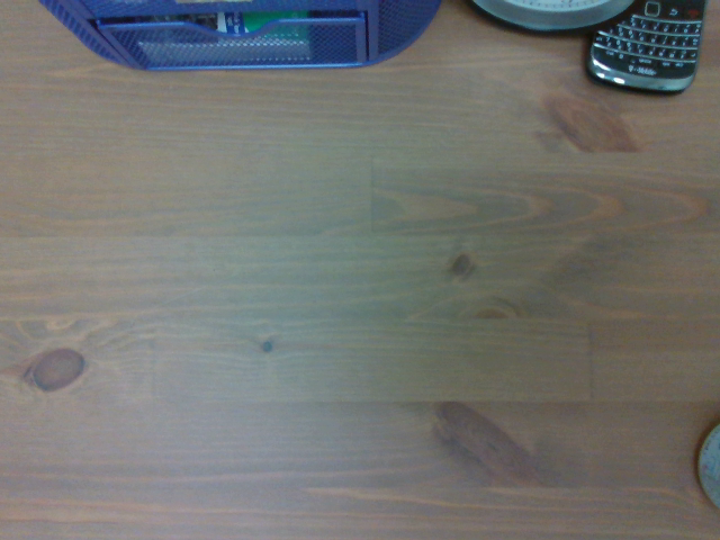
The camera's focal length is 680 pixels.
Query: Distance of the point at [33, 324] from the lens? Tell me briefly.
Result: 36.8 centimetres.
Query: What's the depth to the point at [444, 74]? Tell me briefly.
Result: Its depth is about 37.5 centimetres.
Query: Calculate the distance from the point at [452, 424] to the point at [296, 498]. Tell me briefly.
Result: Close to 9.1 centimetres.
Query: What's the camera depth reading for the point at [43, 410]? Tell me briefly.
Result: The camera is 36.4 centimetres from the point at [43, 410].
Query: Distance of the point at [296, 498] from the lens? Tell me briefly.
Result: Roughly 36.1 centimetres.
Query: Tell me the distance between the point at [444, 74] and the point at [5, 280]. Tell me briefly.
Result: It comes to 26.2 centimetres.
Query: Guess how far the point at [667, 209] is from the lens. Tell me briefly.
Result: The camera is 36.8 centimetres from the point at [667, 209].
